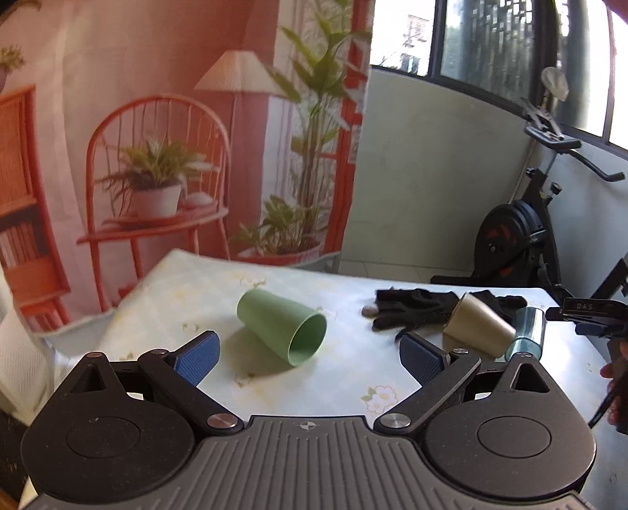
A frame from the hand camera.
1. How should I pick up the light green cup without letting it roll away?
Close the jaws gently around its sides and lift it slowly so it doesn't roll.
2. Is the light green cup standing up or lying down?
Lying on its side
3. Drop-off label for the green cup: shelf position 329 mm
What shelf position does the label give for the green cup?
The label gives a shelf position of 329 mm.
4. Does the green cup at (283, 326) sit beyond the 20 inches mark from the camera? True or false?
false
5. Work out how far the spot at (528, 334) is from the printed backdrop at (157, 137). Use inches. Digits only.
35.0
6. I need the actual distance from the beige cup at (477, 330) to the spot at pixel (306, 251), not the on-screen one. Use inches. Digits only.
31.7
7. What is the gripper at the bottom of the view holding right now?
The gripper isn't holding anything; its jaws are open and empty.
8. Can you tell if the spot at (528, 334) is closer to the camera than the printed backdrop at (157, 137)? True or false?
true
